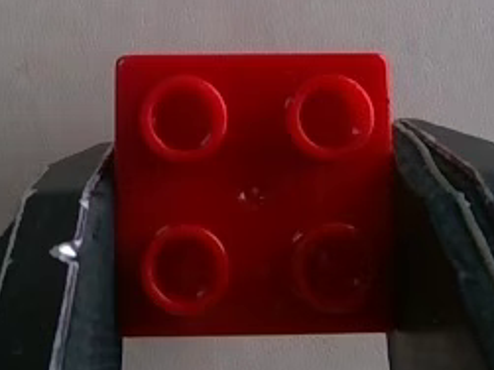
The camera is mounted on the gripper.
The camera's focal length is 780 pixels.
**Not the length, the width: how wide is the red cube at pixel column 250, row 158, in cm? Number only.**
3

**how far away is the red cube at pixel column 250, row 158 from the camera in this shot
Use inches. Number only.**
3

